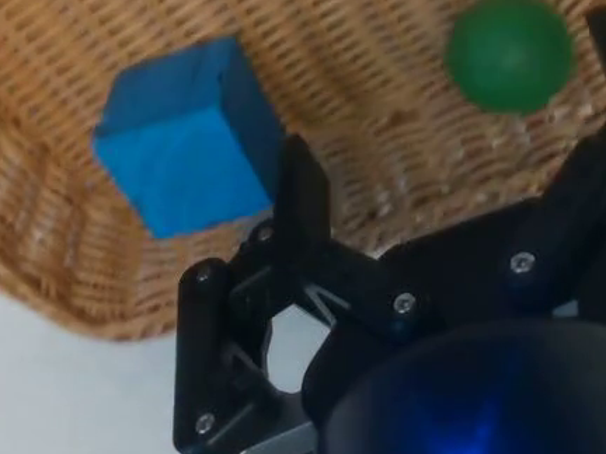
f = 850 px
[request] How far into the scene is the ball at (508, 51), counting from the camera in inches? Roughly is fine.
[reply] About 11 in.
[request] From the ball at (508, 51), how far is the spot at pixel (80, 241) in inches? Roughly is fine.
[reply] About 8 in.
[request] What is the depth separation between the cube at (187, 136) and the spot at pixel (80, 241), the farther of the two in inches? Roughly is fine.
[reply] About 3 in.
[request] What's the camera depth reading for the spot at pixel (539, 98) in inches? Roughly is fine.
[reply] About 12 in.
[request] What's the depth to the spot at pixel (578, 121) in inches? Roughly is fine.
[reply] About 12 in.
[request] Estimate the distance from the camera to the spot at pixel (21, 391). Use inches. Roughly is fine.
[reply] About 20 in.
